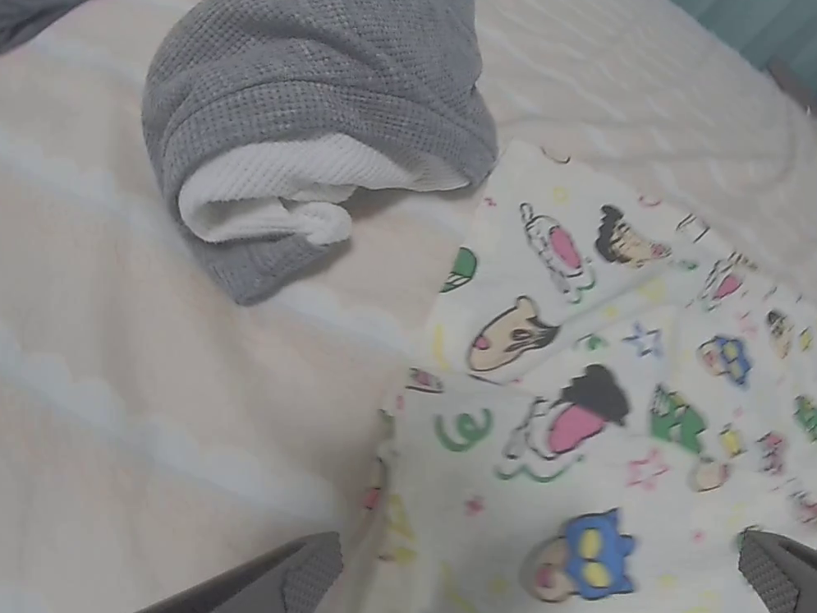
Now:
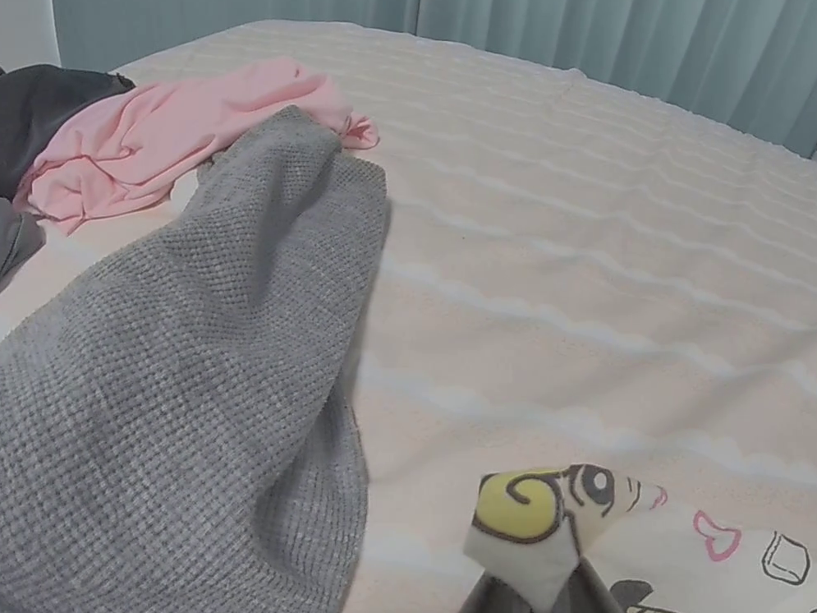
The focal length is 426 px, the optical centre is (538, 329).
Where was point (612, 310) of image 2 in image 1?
[607, 94]
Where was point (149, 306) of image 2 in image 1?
out of view
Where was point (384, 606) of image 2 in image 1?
[512, 167]
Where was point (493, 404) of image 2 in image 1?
[547, 111]
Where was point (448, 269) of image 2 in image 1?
[511, 40]
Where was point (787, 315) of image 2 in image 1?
[711, 142]
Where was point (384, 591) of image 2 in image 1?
[512, 160]
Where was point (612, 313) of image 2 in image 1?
[607, 96]
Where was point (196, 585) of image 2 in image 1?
[462, 100]
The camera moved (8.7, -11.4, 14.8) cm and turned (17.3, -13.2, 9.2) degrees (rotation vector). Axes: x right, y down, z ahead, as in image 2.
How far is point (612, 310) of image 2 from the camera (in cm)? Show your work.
Same point in image 1: (607, 94)
Lens distortion: too large to triangulate
Estimated depth: about 27.5 cm
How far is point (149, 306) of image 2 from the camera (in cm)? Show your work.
Same point in image 1: out of view, so can't triangulate
Estimated depth: about 11.0 cm
